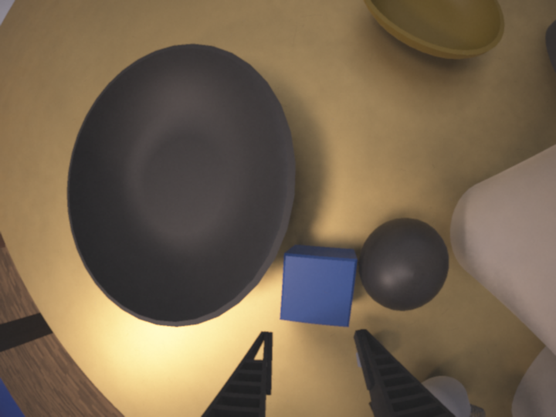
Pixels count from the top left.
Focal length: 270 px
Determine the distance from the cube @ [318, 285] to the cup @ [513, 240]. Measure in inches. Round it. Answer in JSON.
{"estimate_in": 3}
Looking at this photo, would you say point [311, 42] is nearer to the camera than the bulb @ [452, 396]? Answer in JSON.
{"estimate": false}
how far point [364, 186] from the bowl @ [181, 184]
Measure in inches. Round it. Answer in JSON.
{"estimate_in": 4}
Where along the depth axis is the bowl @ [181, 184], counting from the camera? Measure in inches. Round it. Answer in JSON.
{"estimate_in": 6}
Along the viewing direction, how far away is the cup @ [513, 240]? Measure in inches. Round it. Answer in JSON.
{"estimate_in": 2}
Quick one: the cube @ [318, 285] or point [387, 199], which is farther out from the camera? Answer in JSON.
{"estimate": "point [387, 199]"}
